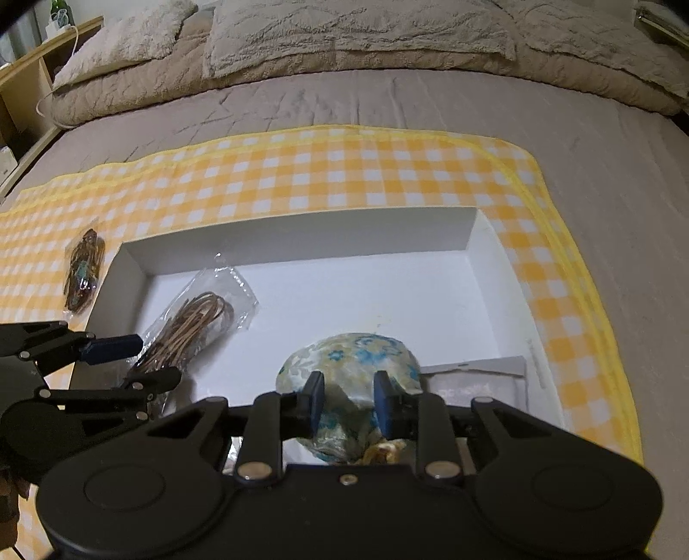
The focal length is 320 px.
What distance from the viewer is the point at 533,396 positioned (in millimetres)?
171

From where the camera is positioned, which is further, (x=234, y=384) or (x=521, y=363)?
(x=234, y=384)

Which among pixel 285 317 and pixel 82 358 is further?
pixel 285 317

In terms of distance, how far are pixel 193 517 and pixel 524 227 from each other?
342 mm

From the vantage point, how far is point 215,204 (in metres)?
0.320

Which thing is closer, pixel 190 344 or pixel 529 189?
pixel 190 344

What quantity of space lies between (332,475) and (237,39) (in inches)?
29.95

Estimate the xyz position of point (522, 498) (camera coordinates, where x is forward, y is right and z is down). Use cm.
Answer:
(4.3, 3.0, 3.6)

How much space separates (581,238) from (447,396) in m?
0.255

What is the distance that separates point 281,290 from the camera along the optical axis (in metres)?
0.253

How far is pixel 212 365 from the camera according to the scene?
0.722 feet

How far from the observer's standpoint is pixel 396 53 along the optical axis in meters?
0.526

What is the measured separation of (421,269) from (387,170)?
141 millimetres

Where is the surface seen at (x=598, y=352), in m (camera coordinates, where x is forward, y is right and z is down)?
(0.212, 0.211, 0.046)

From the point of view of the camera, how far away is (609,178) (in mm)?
343

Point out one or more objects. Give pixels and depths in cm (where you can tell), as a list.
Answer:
- floral pouch (357, 362)
- grey bed (430, 103): 44.3 cm
- white box (301, 237): 25.3 cm

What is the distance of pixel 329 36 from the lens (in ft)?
1.631

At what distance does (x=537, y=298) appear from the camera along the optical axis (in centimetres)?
24.5
